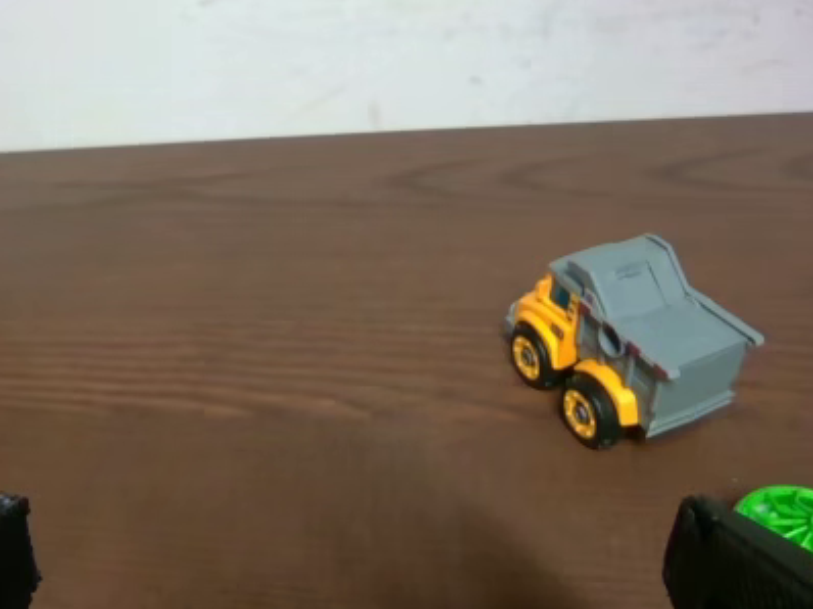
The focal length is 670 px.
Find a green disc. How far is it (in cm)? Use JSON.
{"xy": [805, 513], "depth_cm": 23.7}
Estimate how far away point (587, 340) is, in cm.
29.2
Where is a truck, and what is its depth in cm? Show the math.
Location: (624, 338)
Opposite edges: (550, 270), (699, 416)
Apparent span = sqrt((699 - 550)**2 + (416 - 270)**2) = 209 px
True span ~ 8.7 cm
Depth = focal length * true span / apparent span = 670 * 8.7 / 209 = 27.9 cm
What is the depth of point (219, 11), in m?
0.559
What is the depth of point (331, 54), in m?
0.570
